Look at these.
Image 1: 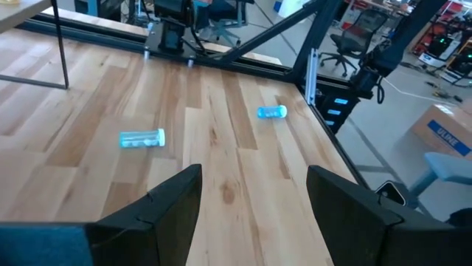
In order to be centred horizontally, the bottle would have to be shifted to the right.
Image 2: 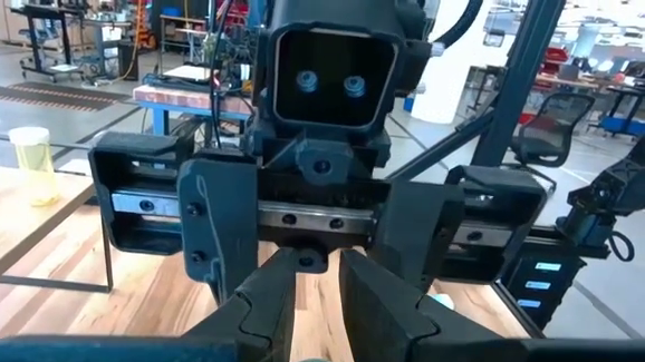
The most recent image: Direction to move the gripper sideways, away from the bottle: right.
